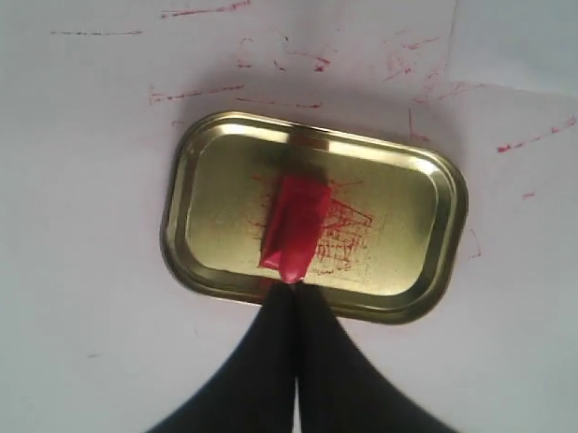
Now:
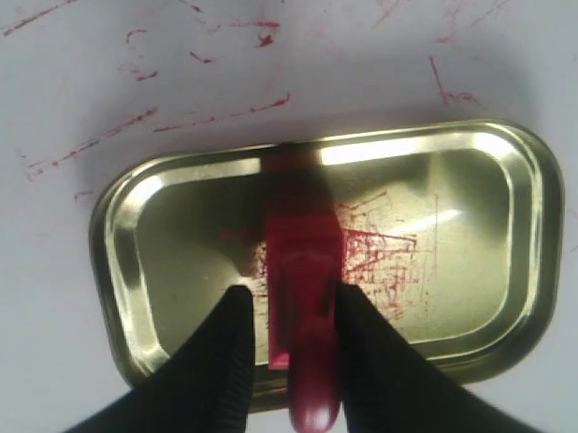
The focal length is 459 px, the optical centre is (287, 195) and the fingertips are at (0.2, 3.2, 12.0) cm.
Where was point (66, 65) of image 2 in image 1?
[201, 44]
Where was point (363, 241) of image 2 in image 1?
[339, 209]
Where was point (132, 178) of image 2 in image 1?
[213, 121]
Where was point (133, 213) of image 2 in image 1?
[203, 144]
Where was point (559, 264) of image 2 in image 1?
[456, 262]
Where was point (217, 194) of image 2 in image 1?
[258, 149]
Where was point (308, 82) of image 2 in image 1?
[335, 99]
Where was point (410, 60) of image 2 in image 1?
[397, 106]
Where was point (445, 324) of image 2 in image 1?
[376, 284]
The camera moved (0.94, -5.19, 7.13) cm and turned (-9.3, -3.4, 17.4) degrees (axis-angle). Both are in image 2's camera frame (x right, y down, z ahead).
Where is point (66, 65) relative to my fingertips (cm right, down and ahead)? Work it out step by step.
Same point in image 1: (201, 44)
Lens distortion: small
Without the rotation = (201, 44) rotated by (9.3, 3.4, -17.4) degrees = (169, -9)
Parallax in x = 169 - 66 = 103 px
Pixels from centre = 169 - 287 = -118 px
Depth = (focal length · move right - pixels from centre · move ahead) / parallax = (459 · 0.94 - (-118) · 7.13) / 103 = (431.46 - (-841.34)) / 103 = 1272.8 / 103 = 12.4 cm
Right of the camera = (x - centre x) · depth / focal length = (66 - 287) · 12.4 / 459 = -6.0 cm
Down from the camera = (y - centre y) · depth / focal length = (65 - 195) · 12.4 / 459 = -3.5 cm
From the fingertips = (right, down, depth) - fingertips = (-6.0, -3.5, 12.4) - (0.2, 3.2, 12.0) = (-6.2, -6.7, 0.4) cm
Between the fingers? no
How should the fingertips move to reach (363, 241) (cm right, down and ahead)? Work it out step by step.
Same point in image 1: (339, 209)
Lens distortion: small
Without the rotation = (339, 209) rotated by (9.3, 3.4, -17.4) degrees = (358, 114)
Parallax in y = 114 - 241 = -127 px
Pixels from centre = 114 - 195 = -81 px
Depth = (focal length · move down - pixels from centre · move ahead) / parallax = (459 · (-5.19) - (-81) · 7.13) / (-127) = (-2382.21 - (-577.53)) / (-127) = -1804.68 / (-127) = 14.2 cm
Right of the camera = (x - centre x) · depth / focal length = (363 - 287) · 14.2 / 459 = 2.4 cm
Down from the camera = (y - centre y) · depth / focal length = (241 - 195) · 14.2 / 459 = 1.4 cm
From the fingertips = (right, down, depth) - fingertips = (2.4, 1.4, 14.2) - (0.2, 3.2, 12.0) = (2.2, -1.8, 2.2) cm
Between the fingers? no
